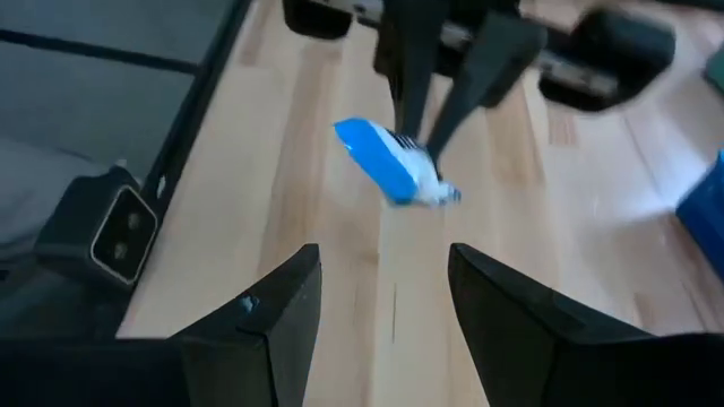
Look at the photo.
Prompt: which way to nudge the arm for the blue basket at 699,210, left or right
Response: Right.

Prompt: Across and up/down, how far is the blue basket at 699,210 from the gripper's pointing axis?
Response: Right by 24.2 cm, down by 4.7 cm.

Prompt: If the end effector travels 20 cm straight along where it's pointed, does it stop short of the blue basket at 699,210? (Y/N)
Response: N.

